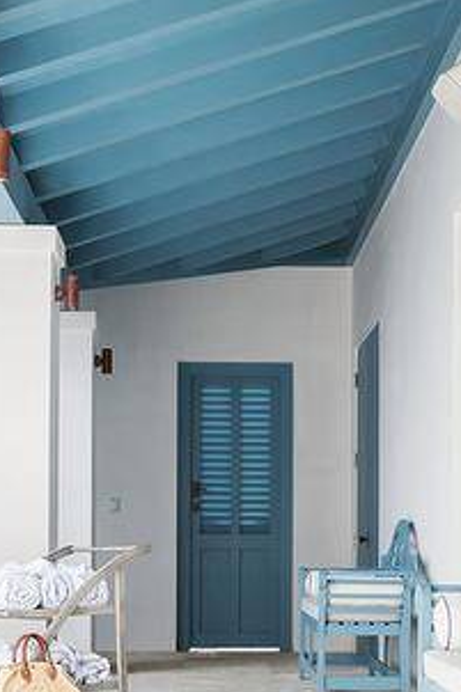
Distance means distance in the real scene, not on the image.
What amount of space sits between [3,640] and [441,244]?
9.42 feet

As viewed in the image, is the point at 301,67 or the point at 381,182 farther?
the point at 381,182

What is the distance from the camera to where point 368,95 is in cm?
674

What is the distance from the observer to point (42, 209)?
7393mm

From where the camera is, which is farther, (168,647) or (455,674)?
(168,647)

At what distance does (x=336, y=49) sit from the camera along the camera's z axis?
6.09 m

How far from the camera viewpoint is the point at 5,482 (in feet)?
22.1

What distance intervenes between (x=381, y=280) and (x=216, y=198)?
1.28 meters

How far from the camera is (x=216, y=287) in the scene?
10.1m

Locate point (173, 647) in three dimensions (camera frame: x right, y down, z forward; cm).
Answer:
(-42, 219, 962)

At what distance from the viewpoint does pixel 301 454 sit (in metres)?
9.90

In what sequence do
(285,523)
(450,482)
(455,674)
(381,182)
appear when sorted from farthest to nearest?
(285,523), (381,182), (450,482), (455,674)

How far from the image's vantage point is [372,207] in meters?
8.90

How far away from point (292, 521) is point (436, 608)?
6.51m

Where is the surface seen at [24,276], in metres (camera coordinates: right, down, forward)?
(-1.04, -0.34, 6.97)

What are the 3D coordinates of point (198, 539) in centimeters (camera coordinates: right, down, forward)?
(-24, 142, 981)

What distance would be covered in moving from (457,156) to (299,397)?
423 cm

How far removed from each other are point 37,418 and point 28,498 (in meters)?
0.40

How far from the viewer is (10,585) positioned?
5.60 meters

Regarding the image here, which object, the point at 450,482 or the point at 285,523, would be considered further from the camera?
the point at 285,523

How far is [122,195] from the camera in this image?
7.50 m

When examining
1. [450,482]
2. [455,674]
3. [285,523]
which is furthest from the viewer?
[285,523]

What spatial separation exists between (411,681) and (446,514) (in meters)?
1.01
